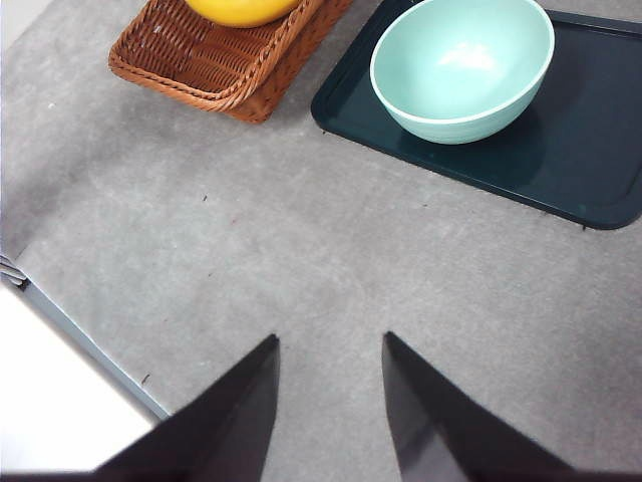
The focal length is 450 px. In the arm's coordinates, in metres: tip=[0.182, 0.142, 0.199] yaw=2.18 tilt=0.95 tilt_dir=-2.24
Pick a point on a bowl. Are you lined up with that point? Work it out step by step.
Bowl: pixel (461, 65)
Where the gripper would land if it went straight down: (439, 431)
Offset right in the image ≈ 0.051 m
Offset up in the image ≈ 0.264 m
Image right, in the arm's axes = (cos(yaw), sin(yaw)) = (cos(2.18), sin(2.18)) = (-0.572, 0.820)
Image up, in the arm's axes = (-sin(yaw), cos(yaw)) = (-0.820, -0.572)
Move = offset right × image right + offset up × image up = 0.051 × (-0.572, 0.820) + 0.264 × (-0.820, -0.572) = (-0.246, -0.109) m
Target = tip + move = (0.182, 0.142) + (-0.246, -0.109) = (-0.064, 0.033) m
Distance to move = √((-0.246)² + (-0.109)²) = 0.269 m
Lined up (within 0.02 m)? 0.269 ≥ 0.02, so no
